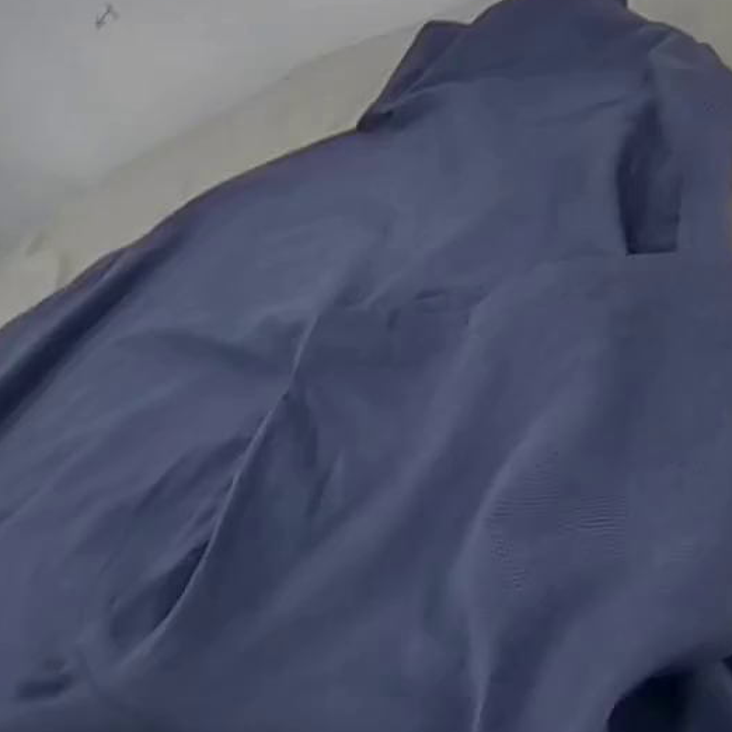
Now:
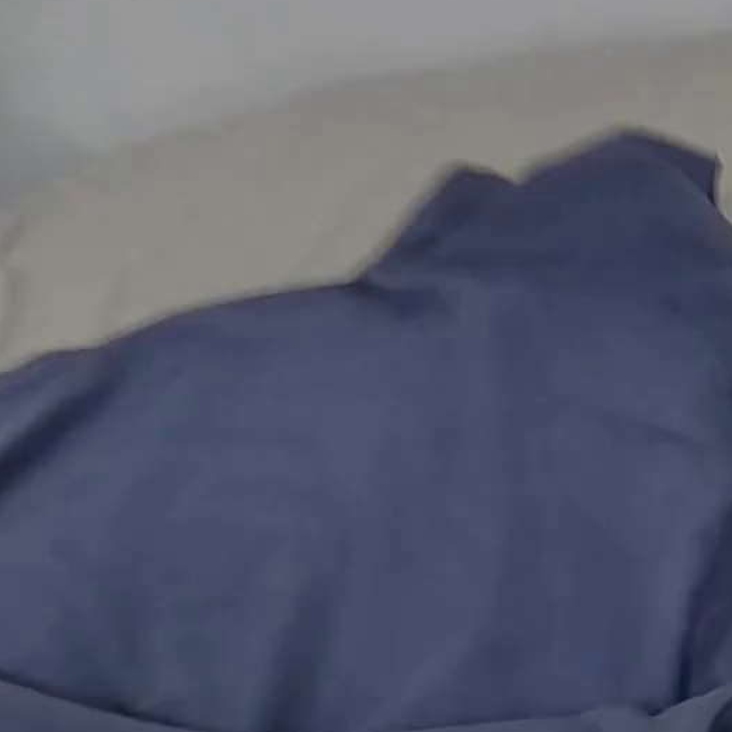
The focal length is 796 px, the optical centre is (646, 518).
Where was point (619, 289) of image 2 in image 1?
[559, 61]
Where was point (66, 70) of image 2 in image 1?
[52, 112]
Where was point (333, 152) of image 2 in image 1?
[318, 95]
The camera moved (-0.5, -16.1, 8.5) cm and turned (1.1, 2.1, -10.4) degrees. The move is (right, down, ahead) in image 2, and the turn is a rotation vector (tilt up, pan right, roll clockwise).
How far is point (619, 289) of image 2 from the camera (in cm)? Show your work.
Same point in image 1: (559, 61)
Lens distortion: too large to triangulate
Depth ~ 31.8 cm
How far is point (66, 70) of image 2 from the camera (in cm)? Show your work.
Same point in image 1: (52, 112)
Lens distortion: too large to triangulate
Depth ~ 94.3 cm
